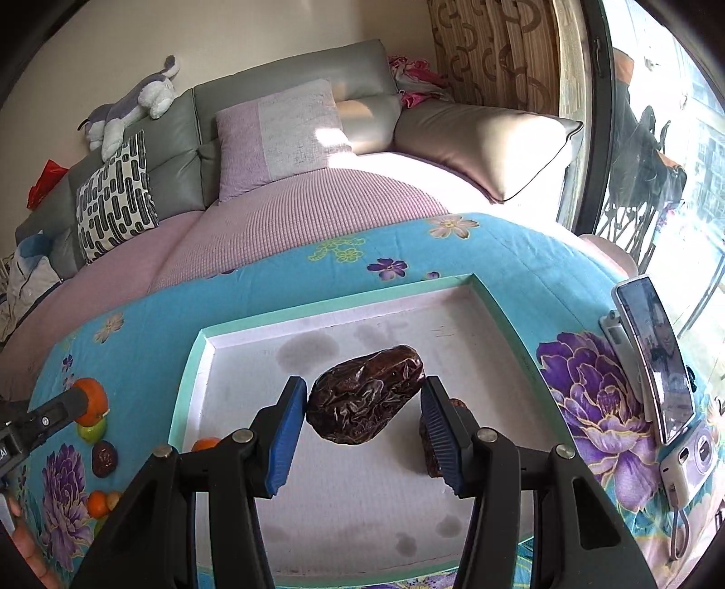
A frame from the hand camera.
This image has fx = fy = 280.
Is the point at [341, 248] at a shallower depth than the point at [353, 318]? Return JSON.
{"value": false}
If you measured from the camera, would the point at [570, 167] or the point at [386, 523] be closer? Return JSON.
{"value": "point at [386, 523]"}
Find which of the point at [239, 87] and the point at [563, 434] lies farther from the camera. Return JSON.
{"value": "point at [239, 87]"}
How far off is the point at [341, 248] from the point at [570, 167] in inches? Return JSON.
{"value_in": 22.4}
